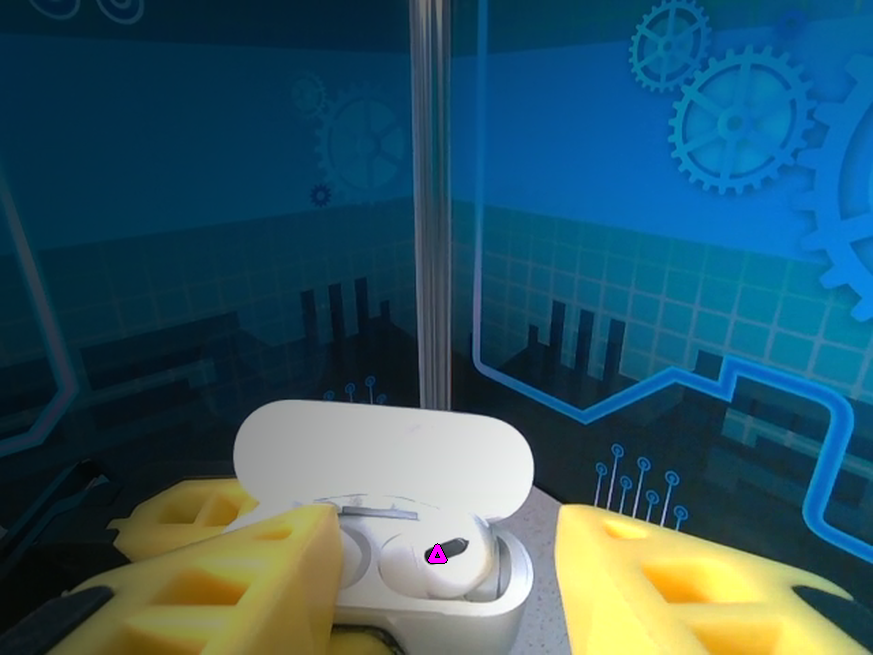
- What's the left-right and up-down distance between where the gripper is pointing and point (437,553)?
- left by 0.2 cm and down by 0.8 cm
